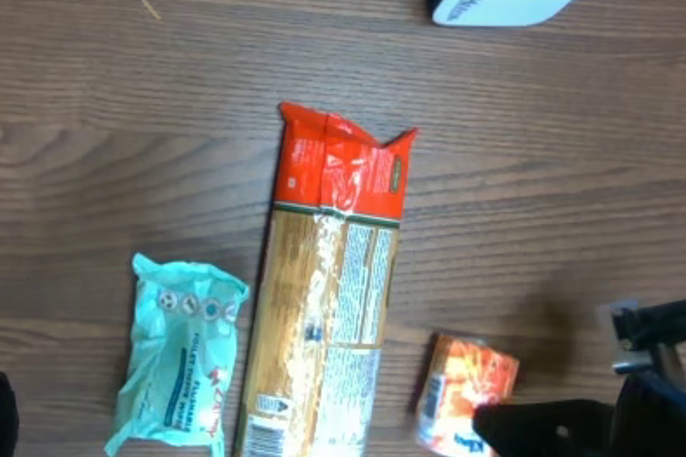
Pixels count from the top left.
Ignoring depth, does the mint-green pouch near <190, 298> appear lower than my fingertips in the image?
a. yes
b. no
b. no
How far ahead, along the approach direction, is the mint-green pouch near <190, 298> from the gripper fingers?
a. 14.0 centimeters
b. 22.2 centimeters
b. 22.2 centimeters
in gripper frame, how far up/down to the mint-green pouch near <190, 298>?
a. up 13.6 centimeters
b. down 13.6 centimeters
b. down 13.6 centimeters
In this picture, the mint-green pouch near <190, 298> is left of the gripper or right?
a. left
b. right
a. left
